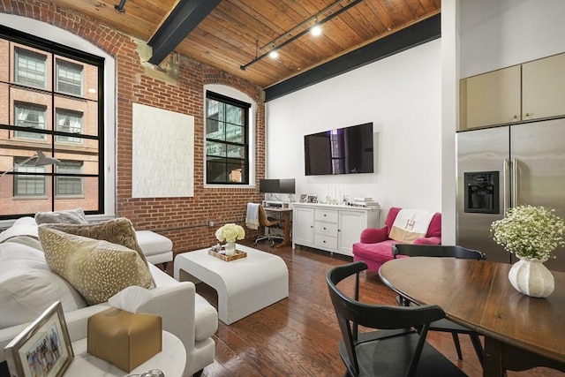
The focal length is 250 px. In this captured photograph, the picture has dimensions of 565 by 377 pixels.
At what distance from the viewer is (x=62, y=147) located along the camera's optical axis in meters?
3.55

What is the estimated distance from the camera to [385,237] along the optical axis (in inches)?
139

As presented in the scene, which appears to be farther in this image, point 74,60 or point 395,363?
point 74,60

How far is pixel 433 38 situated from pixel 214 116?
390cm

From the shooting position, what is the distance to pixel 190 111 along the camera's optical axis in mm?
4582

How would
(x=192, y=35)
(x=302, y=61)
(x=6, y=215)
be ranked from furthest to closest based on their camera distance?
(x=302, y=61)
(x=192, y=35)
(x=6, y=215)

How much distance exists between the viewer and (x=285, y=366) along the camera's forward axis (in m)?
1.68

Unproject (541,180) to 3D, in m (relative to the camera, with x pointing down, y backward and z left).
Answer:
(-0.07, -2.31, -2.36)

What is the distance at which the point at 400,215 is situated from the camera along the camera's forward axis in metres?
3.53

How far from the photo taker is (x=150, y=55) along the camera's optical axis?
4.09 meters

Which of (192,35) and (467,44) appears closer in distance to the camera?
(467,44)

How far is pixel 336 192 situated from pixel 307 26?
2670 millimetres

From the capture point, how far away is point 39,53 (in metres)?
3.37

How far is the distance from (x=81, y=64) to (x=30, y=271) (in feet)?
12.7

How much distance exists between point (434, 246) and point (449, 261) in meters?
0.30

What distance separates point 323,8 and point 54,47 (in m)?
3.65

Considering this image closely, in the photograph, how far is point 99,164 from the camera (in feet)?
12.5

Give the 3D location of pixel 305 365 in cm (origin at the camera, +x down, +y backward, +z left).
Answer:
(117, -168, -15)

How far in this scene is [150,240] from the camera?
10.8 feet

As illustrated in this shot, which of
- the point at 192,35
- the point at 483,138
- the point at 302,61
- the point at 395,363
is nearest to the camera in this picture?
the point at 395,363

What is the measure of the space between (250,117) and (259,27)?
7.43 feet

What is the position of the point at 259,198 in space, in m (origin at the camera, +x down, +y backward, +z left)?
(0.22, -5.79, 0.51)

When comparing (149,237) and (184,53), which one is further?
(184,53)
